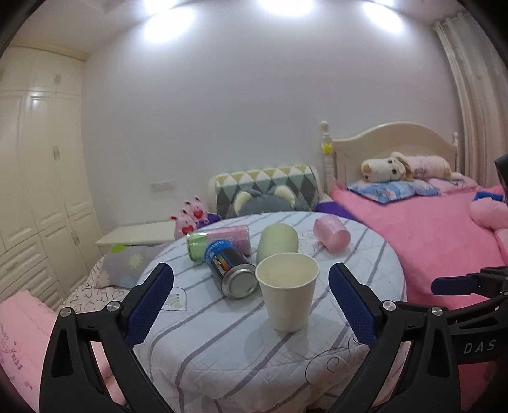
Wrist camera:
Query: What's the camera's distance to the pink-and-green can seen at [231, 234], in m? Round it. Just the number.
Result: 0.39
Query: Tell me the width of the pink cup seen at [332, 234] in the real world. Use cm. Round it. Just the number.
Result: 6
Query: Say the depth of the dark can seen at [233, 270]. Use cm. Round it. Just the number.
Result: 27
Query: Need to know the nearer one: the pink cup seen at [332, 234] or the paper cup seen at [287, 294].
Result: paper cup
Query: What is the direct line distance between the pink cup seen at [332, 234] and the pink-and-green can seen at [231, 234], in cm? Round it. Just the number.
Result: 20
